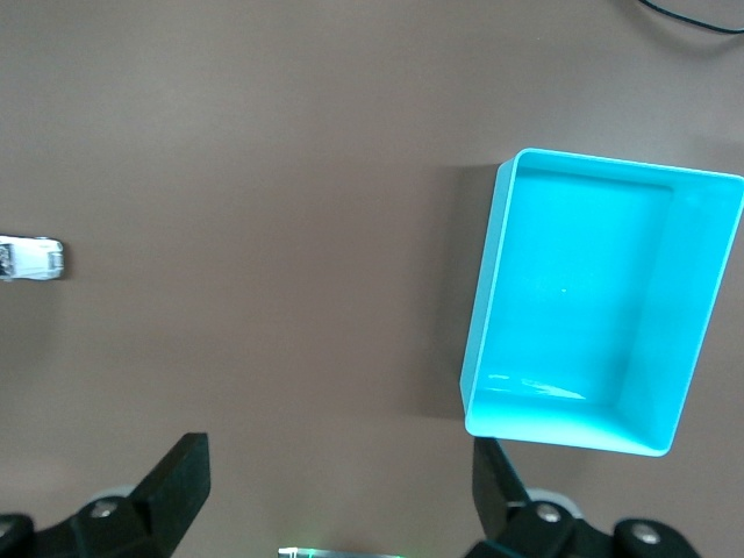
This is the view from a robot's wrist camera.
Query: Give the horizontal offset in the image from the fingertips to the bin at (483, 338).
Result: right by 13.1 centimeters
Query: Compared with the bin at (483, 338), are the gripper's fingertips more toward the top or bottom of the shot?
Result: bottom
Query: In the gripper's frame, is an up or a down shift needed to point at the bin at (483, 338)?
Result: down
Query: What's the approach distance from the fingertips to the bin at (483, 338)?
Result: 32.1 centimeters
